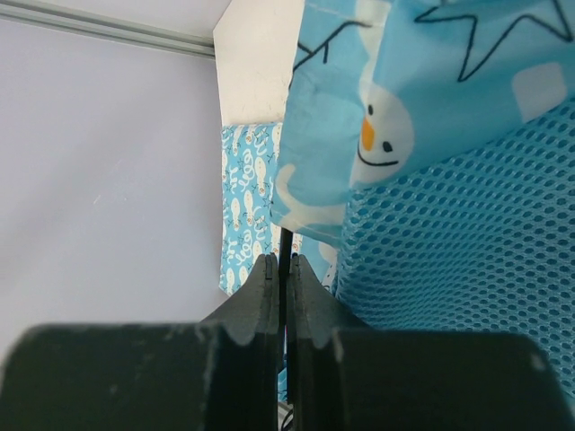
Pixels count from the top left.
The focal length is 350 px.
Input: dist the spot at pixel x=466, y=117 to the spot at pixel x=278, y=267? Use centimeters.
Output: 7.2 cm
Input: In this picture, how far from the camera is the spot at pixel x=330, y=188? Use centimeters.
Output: 9.8 cm
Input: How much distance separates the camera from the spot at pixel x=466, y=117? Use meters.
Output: 0.084 m
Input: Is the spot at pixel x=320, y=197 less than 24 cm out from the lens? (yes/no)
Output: yes
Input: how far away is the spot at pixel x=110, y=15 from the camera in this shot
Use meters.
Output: 0.649 m
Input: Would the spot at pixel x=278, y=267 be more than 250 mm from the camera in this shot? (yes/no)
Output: no
